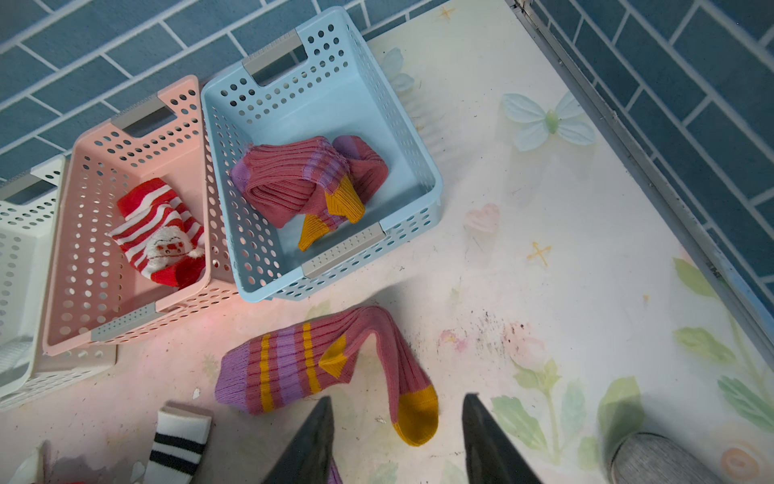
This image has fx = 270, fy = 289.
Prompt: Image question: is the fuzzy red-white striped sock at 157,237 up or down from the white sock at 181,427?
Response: Up

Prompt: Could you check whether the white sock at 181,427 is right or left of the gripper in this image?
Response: Left

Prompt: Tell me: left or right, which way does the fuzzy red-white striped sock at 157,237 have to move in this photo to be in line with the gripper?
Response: Right

